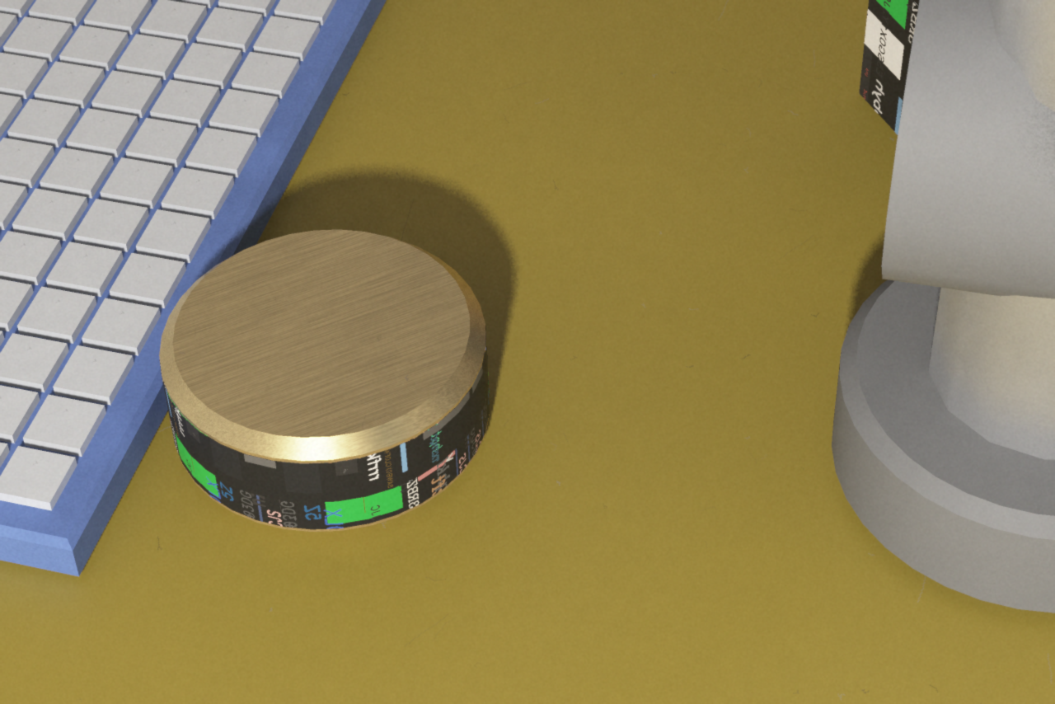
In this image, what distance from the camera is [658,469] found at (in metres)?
0.59

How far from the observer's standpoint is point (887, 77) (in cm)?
67.9

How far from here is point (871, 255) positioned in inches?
25.50

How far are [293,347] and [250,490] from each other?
39mm

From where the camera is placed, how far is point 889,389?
561 millimetres

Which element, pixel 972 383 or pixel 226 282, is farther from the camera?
pixel 226 282

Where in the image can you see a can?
(326, 379)

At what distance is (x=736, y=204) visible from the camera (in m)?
0.67

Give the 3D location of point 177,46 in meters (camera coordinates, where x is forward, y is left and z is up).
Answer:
(0.697, 0.109, 0.095)

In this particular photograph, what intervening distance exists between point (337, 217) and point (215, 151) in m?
0.04

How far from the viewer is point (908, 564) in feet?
1.84

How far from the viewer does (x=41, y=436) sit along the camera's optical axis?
0.58 m

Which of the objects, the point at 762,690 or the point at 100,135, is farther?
the point at 100,135

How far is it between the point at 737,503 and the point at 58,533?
17.3cm

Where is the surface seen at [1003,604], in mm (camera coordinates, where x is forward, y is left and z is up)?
(551, -117, -62)

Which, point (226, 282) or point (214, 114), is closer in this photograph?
point (226, 282)

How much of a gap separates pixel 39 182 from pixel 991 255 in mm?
293

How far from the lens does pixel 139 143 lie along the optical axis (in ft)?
2.18
